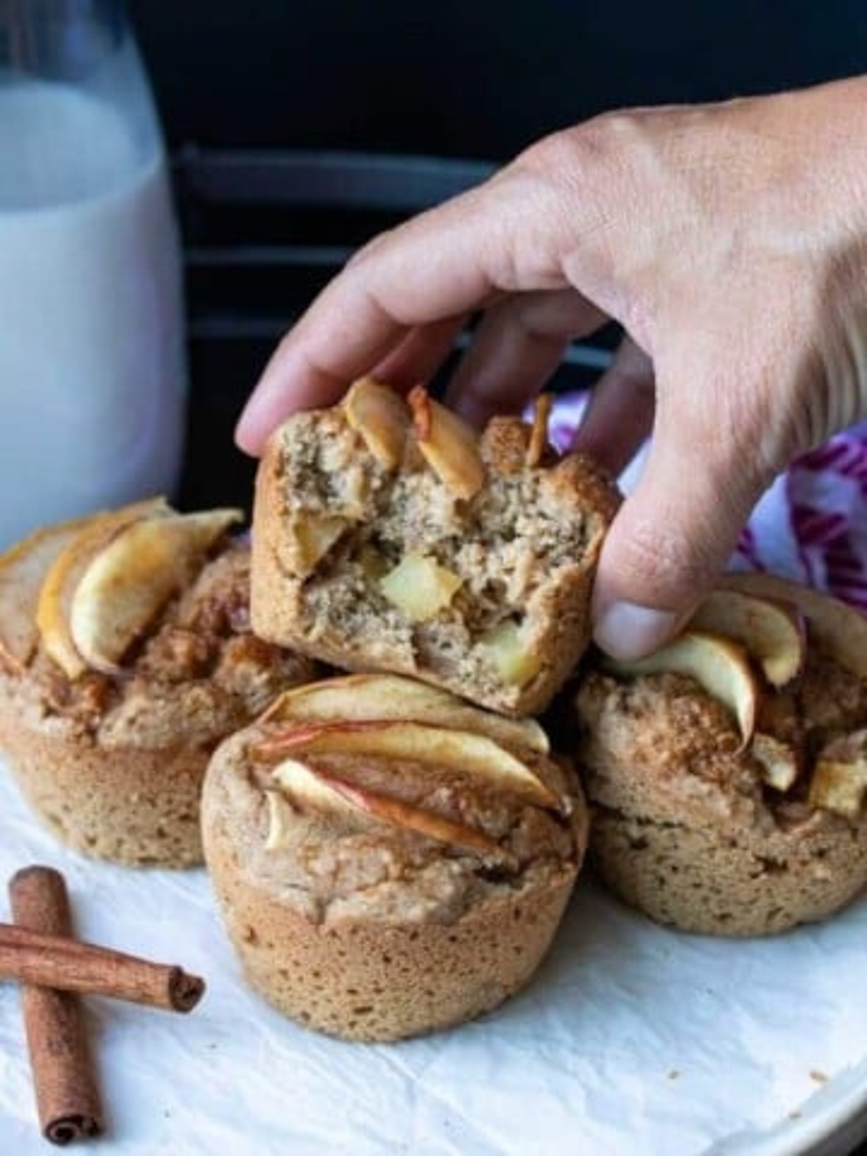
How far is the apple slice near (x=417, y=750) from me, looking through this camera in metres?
Approximately 0.525 m.
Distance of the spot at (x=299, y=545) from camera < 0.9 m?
Yes.
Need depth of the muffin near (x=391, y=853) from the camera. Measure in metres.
Looks like 0.513 m.
